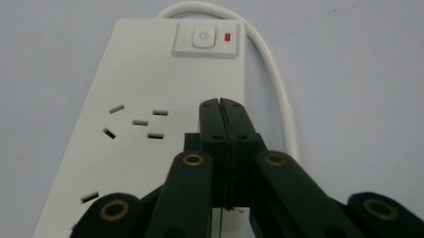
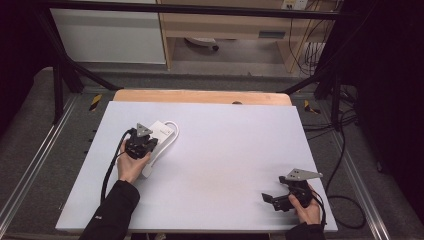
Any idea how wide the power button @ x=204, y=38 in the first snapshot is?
I'd put it at 1.3 cm.
